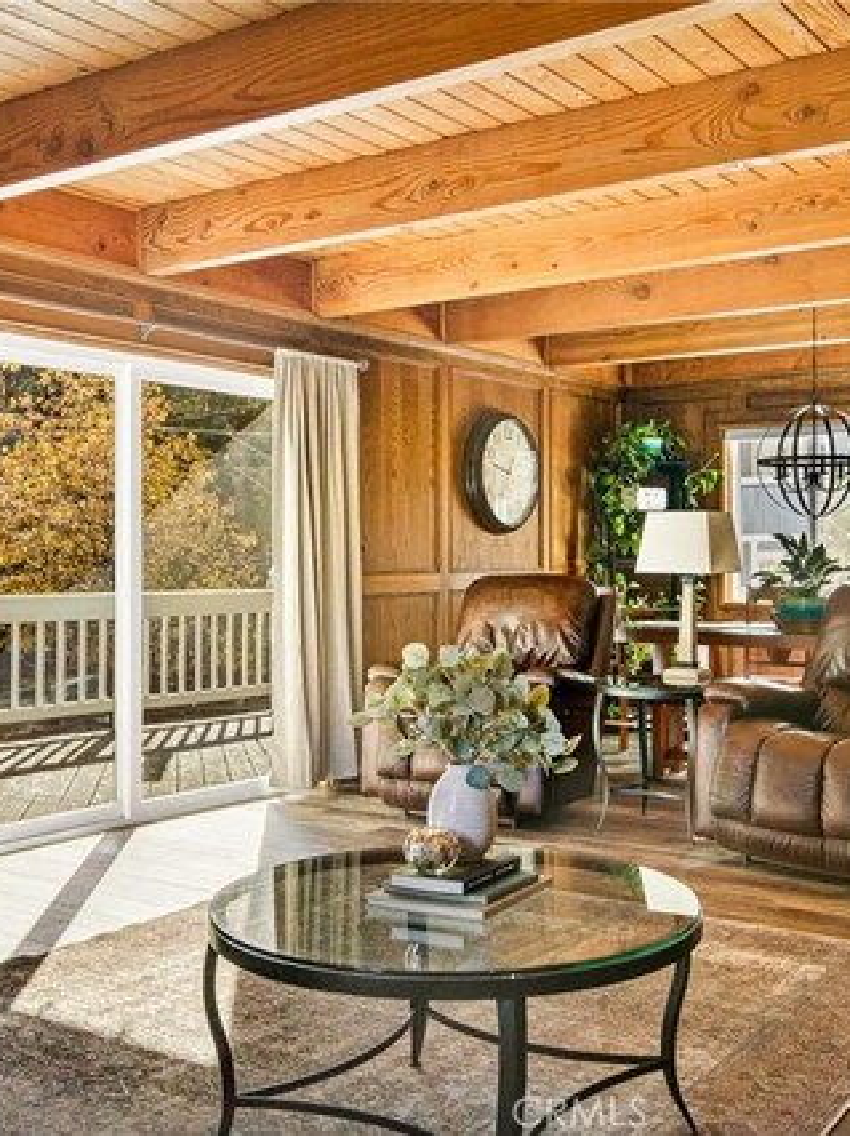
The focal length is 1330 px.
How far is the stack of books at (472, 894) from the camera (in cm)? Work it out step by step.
Edges: (368, 903), (544, 879)
Physical span ~ 36.1 cm
Apparent span = sqrt((544 - 368)**2 + (903 - 879)**2) = 178 px
Distance from the camera = focal length * physical span / apparent span = 1330 * 36.1 / 178 = 269.7 cm
